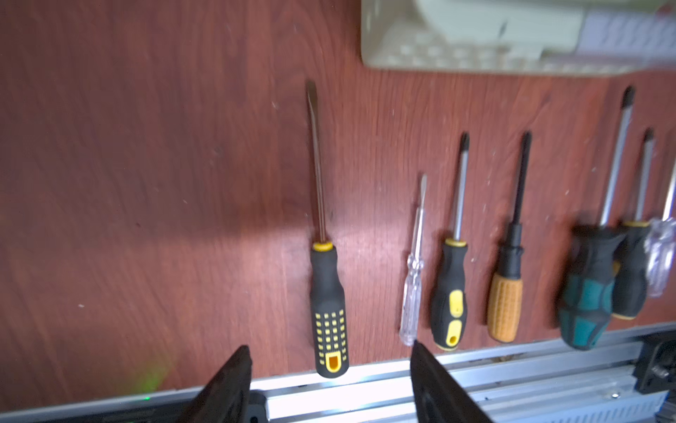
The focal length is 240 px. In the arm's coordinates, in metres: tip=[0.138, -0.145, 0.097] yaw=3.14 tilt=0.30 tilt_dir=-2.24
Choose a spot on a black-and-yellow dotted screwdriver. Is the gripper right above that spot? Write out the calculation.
Black-and-yellow dotted screwdriver: pixel (327, 292)
Where the gripper would land: (315, 266)
Offset right in the picture ≈ 0.007 m
Offset up in the picture ≈ -0.017 m
Picture right, in the arm's axes = (cos(yaw), sin(yaw)) = (cos(3.14), sin(3.14)) = (-1.000, 0.002)
Picture up, in the arm's axes = (-sin(yaw), cos(yaw)) = (-0.002, -1.000)
Move = offset right · picture right + offset up · picture up = 0.007 · (-1.000, 0.002) + (-0.017) · (-0.002, -1.000) = (-0.007, 0.017) m
Target = tip + move = (0.138, -0.145) + (-0.007, 0.017) = (0.131, -0.128) m
Length of the move = √((-0.007)² + 0.017²) = 0.018 m
Lined up (within 0.02 m)? 0.018 < 0.02, so yes
